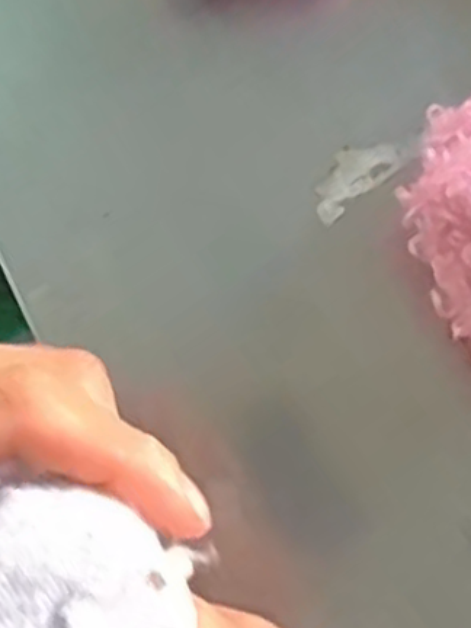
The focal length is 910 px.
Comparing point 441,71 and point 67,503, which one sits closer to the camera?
point 67,503

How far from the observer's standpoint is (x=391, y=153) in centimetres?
30.3

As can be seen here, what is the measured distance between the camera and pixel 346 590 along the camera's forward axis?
0.29m

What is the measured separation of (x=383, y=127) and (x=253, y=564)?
0.489 feet

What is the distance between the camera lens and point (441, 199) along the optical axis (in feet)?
0.85

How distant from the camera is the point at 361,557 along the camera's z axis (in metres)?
0.29

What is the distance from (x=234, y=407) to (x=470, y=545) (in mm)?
85

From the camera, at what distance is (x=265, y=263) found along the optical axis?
304mm

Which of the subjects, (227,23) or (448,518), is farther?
(227,23)

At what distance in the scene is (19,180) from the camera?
0.30 meters

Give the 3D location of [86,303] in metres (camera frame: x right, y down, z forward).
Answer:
(-0.049, -0.004, 0.301)

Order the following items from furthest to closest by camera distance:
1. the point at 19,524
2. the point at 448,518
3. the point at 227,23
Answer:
the point at 227,23
the point at 448,518
the point at 19,524

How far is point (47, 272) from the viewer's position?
301 millimetres

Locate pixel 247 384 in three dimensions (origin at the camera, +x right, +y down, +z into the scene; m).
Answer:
(0.004, 0.023, 0.303)

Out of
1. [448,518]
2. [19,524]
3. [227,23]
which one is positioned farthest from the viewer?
[227,23]

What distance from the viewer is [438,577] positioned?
0.948 feet

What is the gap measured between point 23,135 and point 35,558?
172 millimetres

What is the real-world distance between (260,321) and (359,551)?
3.10 inches

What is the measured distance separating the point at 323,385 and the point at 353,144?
0.08 m

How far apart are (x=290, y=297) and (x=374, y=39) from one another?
3.75 inches

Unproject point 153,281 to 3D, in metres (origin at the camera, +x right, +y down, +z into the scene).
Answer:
(-0.027, -0.011, 0.304)

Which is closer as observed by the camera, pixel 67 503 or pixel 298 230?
pixel 67 503

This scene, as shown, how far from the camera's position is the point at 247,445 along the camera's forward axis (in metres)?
0.30
